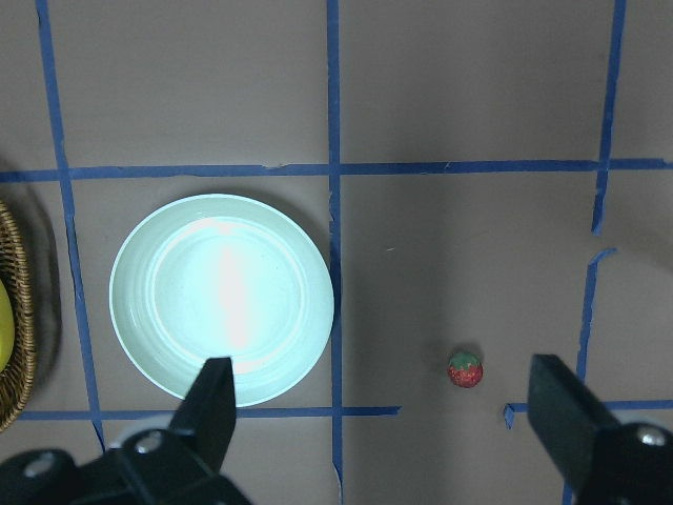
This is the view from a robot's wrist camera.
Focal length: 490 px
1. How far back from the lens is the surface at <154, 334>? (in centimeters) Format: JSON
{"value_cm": 45.4}
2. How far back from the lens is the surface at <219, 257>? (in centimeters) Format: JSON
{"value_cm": 44.4}
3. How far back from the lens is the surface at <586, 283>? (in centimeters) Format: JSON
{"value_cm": 45.9}
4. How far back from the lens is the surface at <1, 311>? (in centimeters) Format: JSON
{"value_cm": 42.1}
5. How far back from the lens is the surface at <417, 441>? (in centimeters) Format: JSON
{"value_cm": 49.2}
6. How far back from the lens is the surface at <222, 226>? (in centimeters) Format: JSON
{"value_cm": 43.5}
